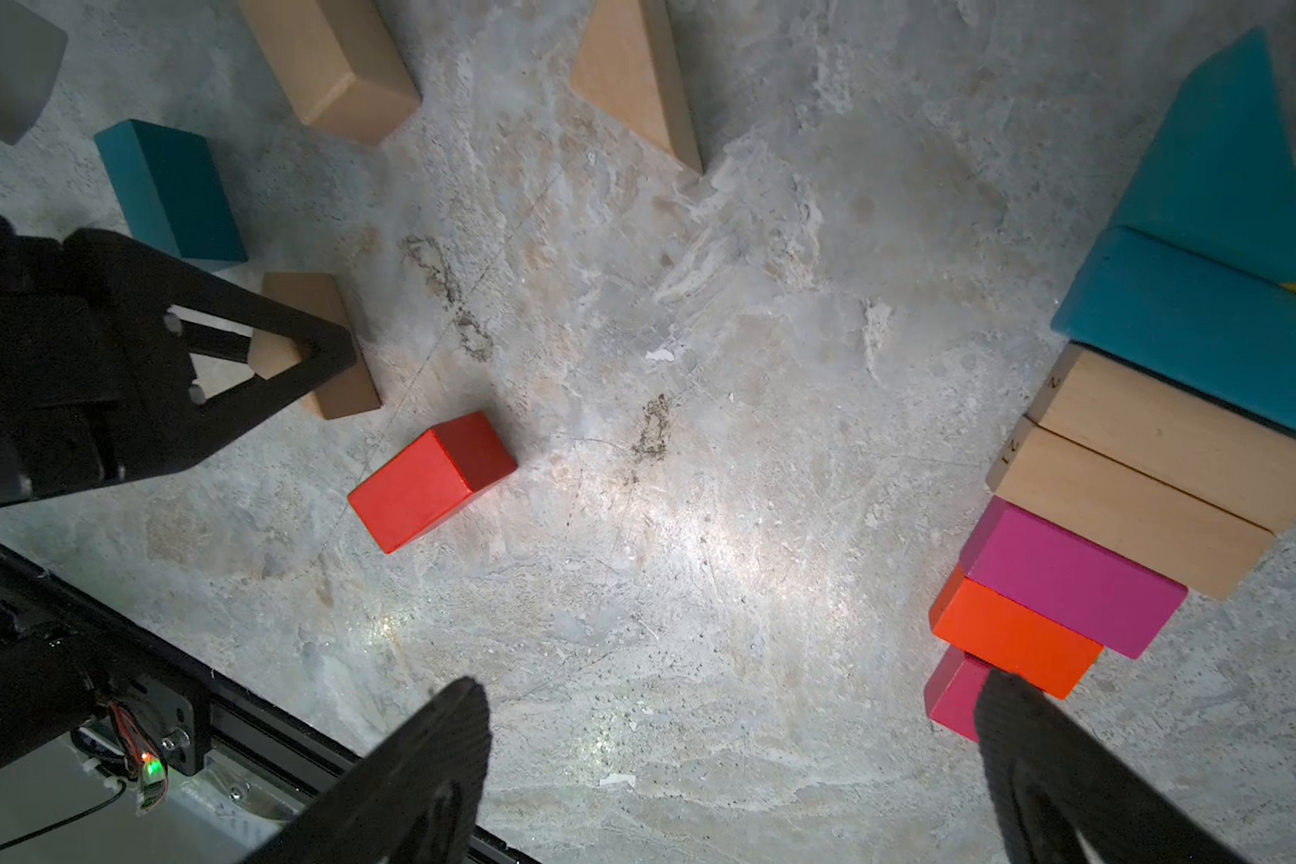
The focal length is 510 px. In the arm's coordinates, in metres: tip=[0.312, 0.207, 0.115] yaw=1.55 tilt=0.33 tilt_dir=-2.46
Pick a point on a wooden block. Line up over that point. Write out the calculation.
Wooden block: pixel (327, 46)
Where the gripper would land: (789, 526)
Offset right in the picture ≈ -0.158 m
Offset up in the picture ≈ 0.159 m
Picture right, in the arm's axes = (cos(yaw), sin(yaw)) = (cos(1.55), sin(1.55)) = (0.021, 1.000)
Picture up, in the arm's axes = (-sin(yaw), cos(yaw)) = (-1.000, 0.021)
Move = offset right · picture right + offset up · picture up = -0.158 · (0.021, 1.000) + 0.159 · (-1.000, 0.021) = (-0.162, -0.155) m
New position = tip + move = (0.312, 0.207) + (-0.162, -0.155) = (0.150, 0.052) m
Distance to move = √((-0.162)² + (-0.155)²) = 0.224 m
Already lined up (within 0.02 m)? 0.224 ≥ 0.02, so no
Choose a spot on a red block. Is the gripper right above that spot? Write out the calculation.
Red block: pixel (454, 461)
Where the gripper would land: (789, 526)
Offset right in the picture ≈ -0.129 m
Offset up in the picture ≈ 0.024 m
Picture right, in the arm's axes = (cos(yaw), sin(yaw)) = (cos(1.55), sin(1.55)) = (0.021, 1.000)
Picture up, in the arm's axes = (-sin(yaw), cos(yaw)) = (-1.000, 0.021)
Move = offset right · picture right + offset up · picture up = -0.129 · (0.021, 1.000) + 0.024 · (-1.000, 0.021) = (-0.027, -0.128) m
New position = tip + move = (0.312, 0.207) + (-0.027, -0.128) = (0.285, 0.079) m
Distance to move = √((-0.027)² + (-0.128)²) = 0.131 m
Lined up (within 0.02 m)? 0.131 ≥ 0.02, so no
